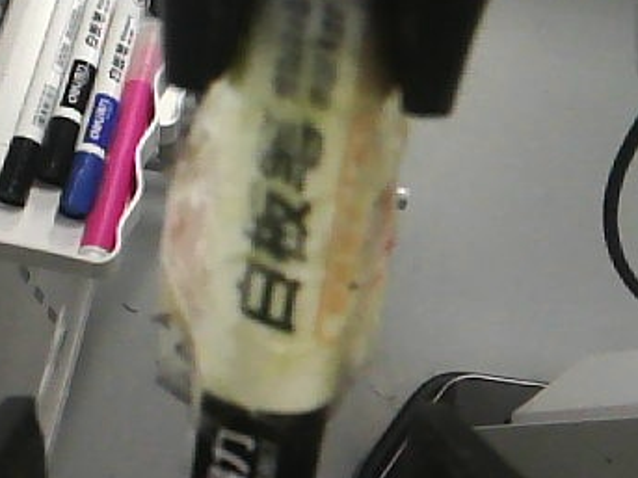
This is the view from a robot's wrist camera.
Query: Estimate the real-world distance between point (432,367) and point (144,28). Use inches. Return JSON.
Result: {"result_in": 29.9}
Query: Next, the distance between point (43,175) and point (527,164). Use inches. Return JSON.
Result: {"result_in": 36.9}
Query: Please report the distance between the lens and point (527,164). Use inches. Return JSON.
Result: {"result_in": 49.9}
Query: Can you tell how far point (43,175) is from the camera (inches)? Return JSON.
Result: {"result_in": 16.9}
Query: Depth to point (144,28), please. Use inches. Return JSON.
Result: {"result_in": 18.4}
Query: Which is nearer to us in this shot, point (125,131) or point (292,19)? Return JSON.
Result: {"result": "point (292,19)"}
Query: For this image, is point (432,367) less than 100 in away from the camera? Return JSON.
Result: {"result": true}
